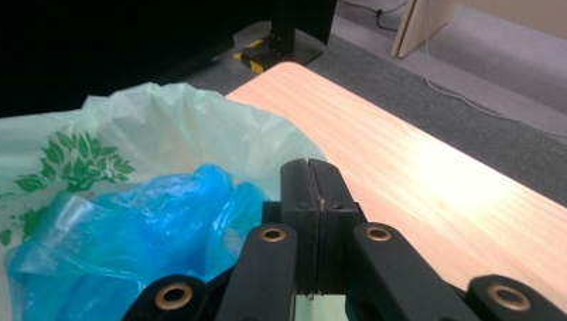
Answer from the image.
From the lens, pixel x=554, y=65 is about one hundred fifty-eight centimetres away.
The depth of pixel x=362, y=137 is thirty-eight centimetres.
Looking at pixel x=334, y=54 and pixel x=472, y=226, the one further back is pixel x=334, y=54.
